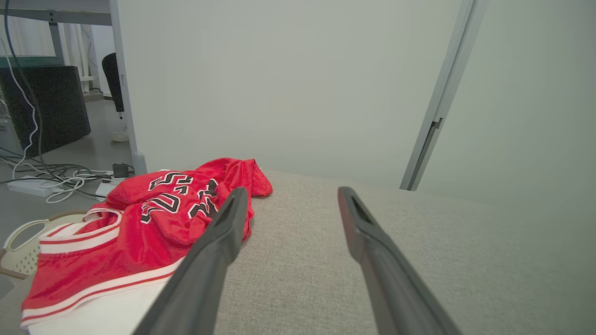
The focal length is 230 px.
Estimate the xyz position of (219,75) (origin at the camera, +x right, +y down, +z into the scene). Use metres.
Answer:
(-0.242, -0.317, 0.695)

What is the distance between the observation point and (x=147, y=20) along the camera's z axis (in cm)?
64.1

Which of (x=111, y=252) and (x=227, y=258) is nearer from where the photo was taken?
(x=227, y=258)

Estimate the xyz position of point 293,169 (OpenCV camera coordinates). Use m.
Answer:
(-0.016, -0.030, 0.807)

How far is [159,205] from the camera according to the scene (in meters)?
0.288

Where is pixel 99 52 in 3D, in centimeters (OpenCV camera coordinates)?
(-261.5, -166.0, 287.6)

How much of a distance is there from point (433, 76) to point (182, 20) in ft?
2.446

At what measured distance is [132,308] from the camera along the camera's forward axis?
19.8cm

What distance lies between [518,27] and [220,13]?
82.3 centimetres

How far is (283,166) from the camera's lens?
0.804 meters

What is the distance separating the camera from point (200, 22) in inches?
25.10

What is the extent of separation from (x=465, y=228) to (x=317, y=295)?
298 mm

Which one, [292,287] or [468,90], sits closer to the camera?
[292,287]

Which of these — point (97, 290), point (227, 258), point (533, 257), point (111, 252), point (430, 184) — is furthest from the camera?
point (430, 184)

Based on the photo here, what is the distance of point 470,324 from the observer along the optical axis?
219 mm

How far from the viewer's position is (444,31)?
1.997 ft

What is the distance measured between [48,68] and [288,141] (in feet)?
4.932

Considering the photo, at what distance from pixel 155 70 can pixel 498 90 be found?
1.046 meters

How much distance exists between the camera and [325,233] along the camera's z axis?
316mm

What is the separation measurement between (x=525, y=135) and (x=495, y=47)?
0.301 m

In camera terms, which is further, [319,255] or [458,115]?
[458,115]

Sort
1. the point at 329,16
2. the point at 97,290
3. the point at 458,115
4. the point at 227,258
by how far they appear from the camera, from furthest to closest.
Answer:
the point at 458,115 → the point at 329,16 → the point at 97,290 → the point at 227,258

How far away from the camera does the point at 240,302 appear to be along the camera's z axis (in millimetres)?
217
